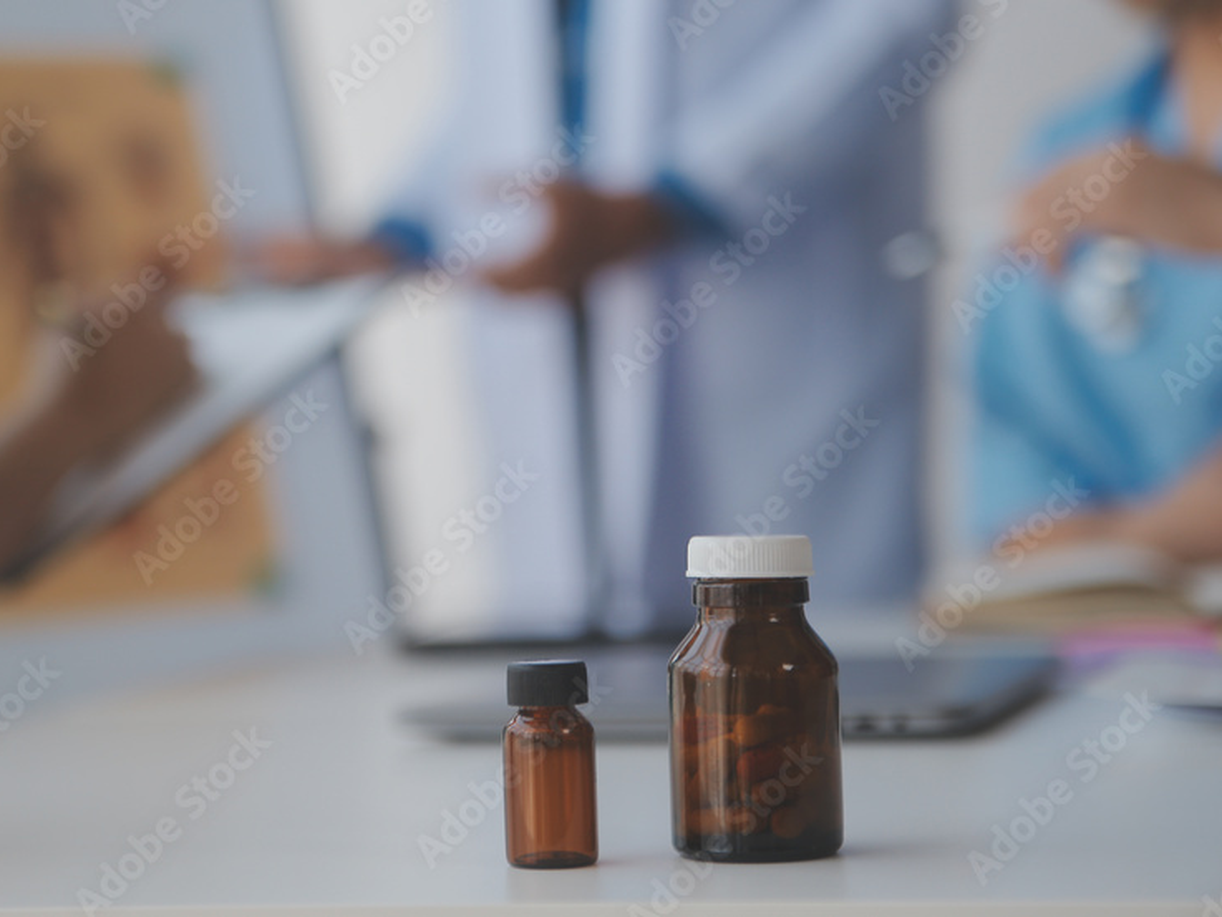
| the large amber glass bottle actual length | 0.090 metres. |
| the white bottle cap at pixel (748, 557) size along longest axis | 0.035 metres. |
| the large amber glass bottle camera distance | 0.657 metres. |
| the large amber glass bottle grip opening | 0.047 metres. |
